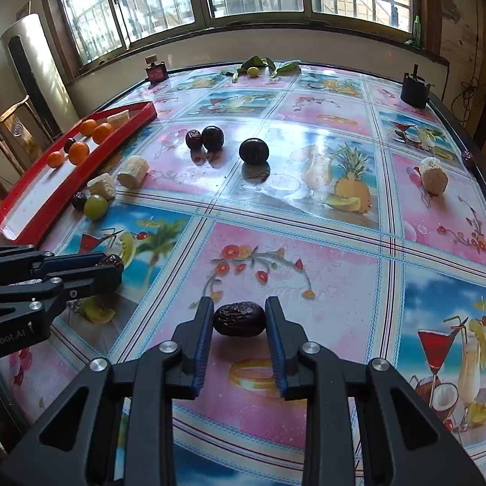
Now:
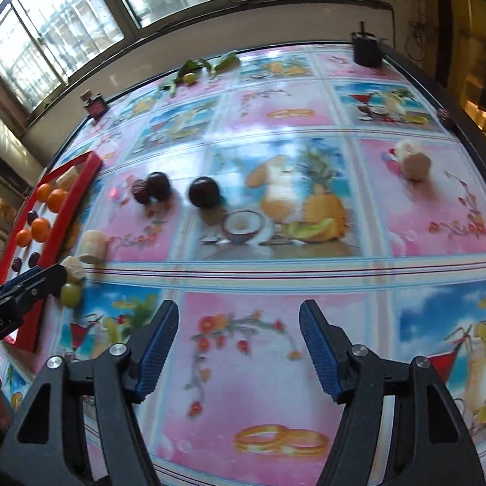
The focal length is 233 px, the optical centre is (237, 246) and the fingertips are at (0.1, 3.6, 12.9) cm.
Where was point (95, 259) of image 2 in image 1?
[133, 182]
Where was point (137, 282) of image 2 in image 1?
[169, 207]
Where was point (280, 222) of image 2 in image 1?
[314, 189]
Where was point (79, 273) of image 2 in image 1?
[110, 191]
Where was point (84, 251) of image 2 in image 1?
[126, 170]
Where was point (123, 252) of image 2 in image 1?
[161, 183]
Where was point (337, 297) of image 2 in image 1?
[354, 255]
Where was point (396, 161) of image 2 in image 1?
[418, 176]
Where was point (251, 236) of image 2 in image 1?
[287, 192]
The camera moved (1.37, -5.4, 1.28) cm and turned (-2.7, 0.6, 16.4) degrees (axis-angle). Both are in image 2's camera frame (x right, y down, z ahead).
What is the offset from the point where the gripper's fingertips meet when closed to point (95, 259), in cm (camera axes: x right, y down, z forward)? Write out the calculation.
Same point in image 1: (133, 182)
Lens distortion: too large to triangulate
Depth ≈ 19.2 cm
Right of the camera ≈ -13.6 cm
Down from the camera ≈ 1.3 cm
From the fingertips = (right, down, depth) - fingertips = (-13.6, 1.3, 19.2) - (0.1, 3.6, 12.9) = (-13.7, -2.3, 6.3) cm
If I closed now, would that point be between the fingertips? no
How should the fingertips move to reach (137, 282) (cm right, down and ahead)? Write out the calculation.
Same point in image 1: (169, 207)
Lens distortion: small
Corrected for the turn = (169, 207) rotated by (2.7, -0.6, -16.4) degrees = (156, 217)
Shift in y = 217 - 282 = -65 px
Pixels from centre = 217 - 246 = -29 px
Depth = (focal length × move down - pixels from centre × move ahead) / shift = (233 × (-5.4) - (-29) × 1.28) / (-65) = (-1258.2 - (-37.12)) / (-65) = -1221.08 / (-65) = 18.8 cm
Right of the camera ≈ -8.7 cm
Down from the camera ≈ 3.1 cm
From the fingertips = (right, down, depth) - fingertips = (-8.7, 3.1, 18.8) - (0.1, 3.6, 12.9) = (-8.8, -0.5, 5.9) cm
If I closed now, would that point be between the fingertips? no
